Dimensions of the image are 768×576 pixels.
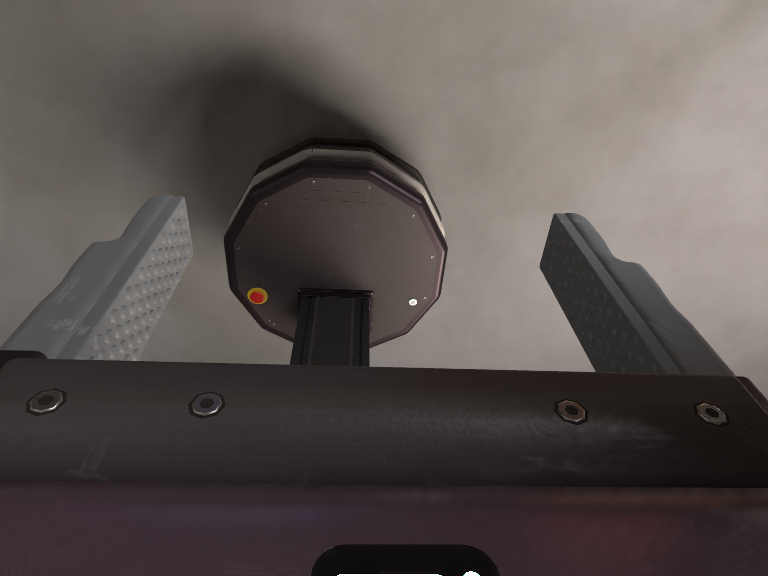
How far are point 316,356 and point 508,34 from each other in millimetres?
828

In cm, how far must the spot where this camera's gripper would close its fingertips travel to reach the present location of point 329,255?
103.2

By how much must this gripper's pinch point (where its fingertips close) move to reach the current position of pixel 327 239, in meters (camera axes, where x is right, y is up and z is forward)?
(-0.122, 0.091, 0.999)

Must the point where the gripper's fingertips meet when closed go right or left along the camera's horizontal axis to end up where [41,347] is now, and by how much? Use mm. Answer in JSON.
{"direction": "left", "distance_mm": 58}

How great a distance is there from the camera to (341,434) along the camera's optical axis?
2.66 inches

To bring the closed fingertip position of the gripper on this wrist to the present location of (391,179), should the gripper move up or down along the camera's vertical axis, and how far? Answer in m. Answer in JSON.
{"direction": "up", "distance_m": 0.212}

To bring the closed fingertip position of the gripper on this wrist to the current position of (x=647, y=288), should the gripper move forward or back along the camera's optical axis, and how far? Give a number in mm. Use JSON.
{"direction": "back", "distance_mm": 37}

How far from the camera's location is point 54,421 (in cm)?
6.6

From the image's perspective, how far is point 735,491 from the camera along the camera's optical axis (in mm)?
65

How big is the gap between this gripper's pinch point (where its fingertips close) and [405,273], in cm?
105.9

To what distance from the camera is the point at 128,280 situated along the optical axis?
0.116 meters

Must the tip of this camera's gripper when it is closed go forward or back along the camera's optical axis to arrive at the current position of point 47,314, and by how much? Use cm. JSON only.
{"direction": "back", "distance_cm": 6.0}

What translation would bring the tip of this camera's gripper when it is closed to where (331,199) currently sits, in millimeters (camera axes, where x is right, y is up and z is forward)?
(-108, 171, 944)

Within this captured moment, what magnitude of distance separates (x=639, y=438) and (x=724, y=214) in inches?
65.54

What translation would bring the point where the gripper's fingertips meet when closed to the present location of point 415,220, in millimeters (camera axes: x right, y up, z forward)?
(73, 131, 978)

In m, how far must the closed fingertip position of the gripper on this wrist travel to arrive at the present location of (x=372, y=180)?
0.946

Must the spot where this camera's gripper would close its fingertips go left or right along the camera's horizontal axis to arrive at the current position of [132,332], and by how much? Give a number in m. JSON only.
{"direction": "left", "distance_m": 0.054}

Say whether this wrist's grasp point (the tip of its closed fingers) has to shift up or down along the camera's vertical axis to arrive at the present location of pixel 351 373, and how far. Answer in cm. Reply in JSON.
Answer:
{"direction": "down", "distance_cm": 3.0}

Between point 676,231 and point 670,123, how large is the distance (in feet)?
1.076

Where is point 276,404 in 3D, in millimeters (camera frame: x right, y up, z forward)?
(-15, -16, 71)
